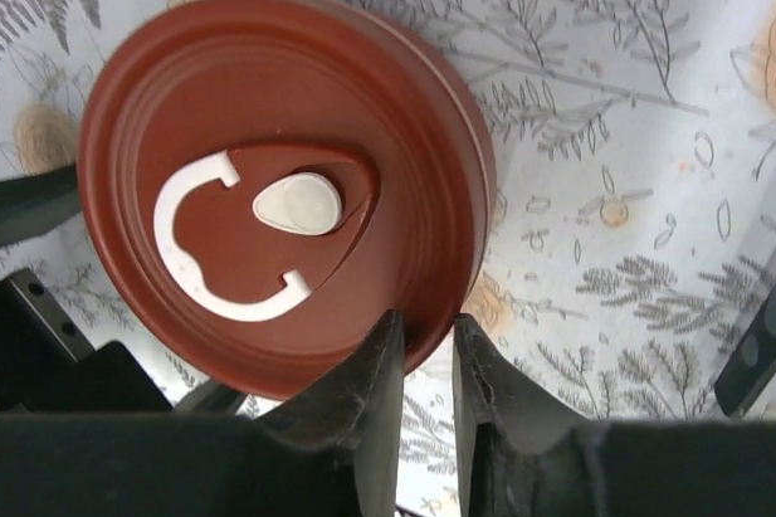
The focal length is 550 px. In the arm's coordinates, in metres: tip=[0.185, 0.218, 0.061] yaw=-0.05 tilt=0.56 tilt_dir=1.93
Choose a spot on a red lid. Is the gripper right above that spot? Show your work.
Red lid: pixel (283, 81)
Spot straight below the gripper: (428, 324)
Offset right in the image ≈ -0.034 m
Offset up in the image ≈ 0.064 m
Image right, in the arm's axes = (cos(yaw), sin(yaw)) = (cos(-0.05), sin(-0.05)) = (0.999, -0.050)
Image up, in the arm's axes = (-sin(yaw), cos(yaw)) = (0.050, 0.999)
Move = offset right × image right + offset up × image up = -0.034 × (0.999, -0.050) + 0.064 × (0.050, 0.999) = (-0.031, 0.066) m
Goal = tip + move = (0.185, 0.218) + (-0.031, 0.066) = (0.154, 0.284) m
Distance to move = √((-0.031)² + 0.066²) = 0.073 m
Lined up (within 0.02 m)? 0.073 ≥ 0.02, so no
